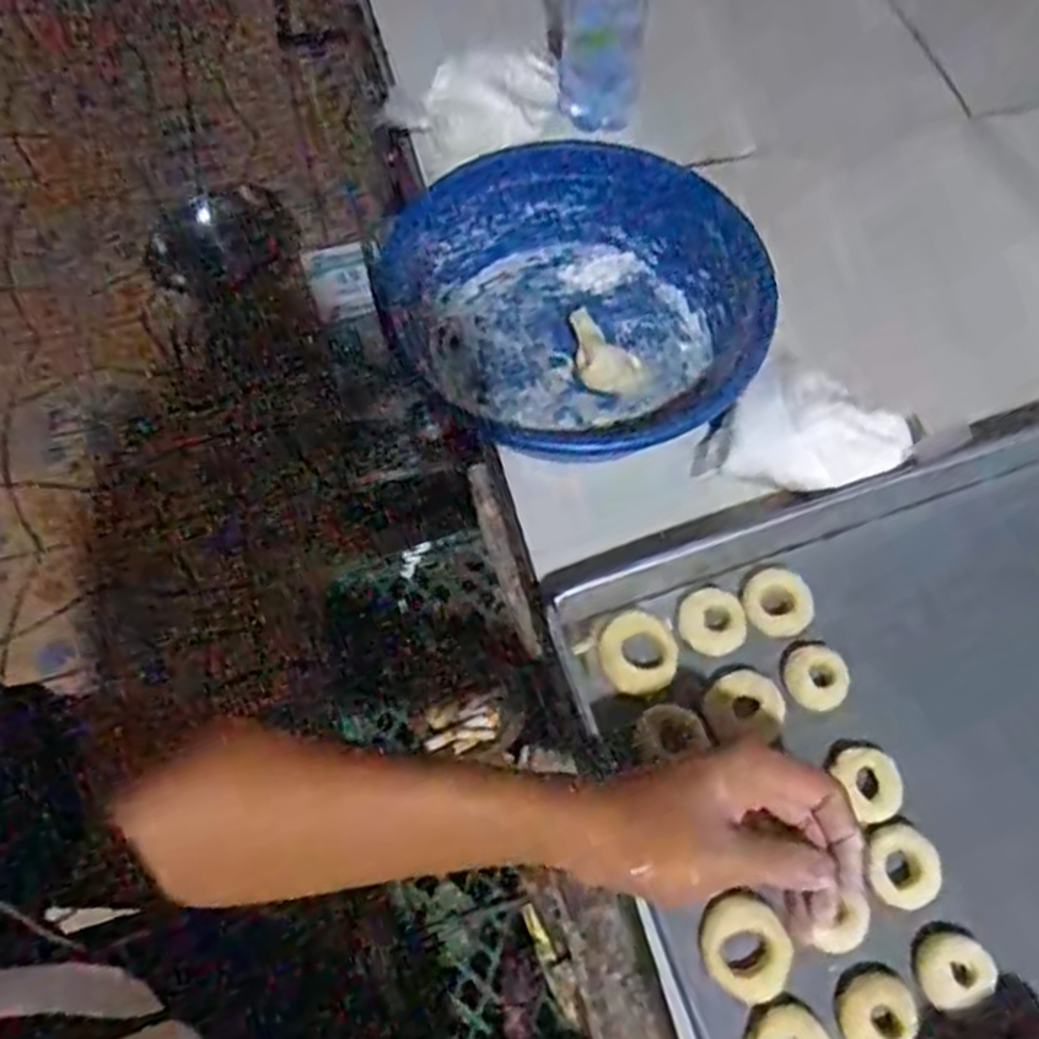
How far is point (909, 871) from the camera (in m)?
0.50
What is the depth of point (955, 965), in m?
0.47
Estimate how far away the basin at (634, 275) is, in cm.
65.6
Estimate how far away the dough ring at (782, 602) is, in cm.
56.6
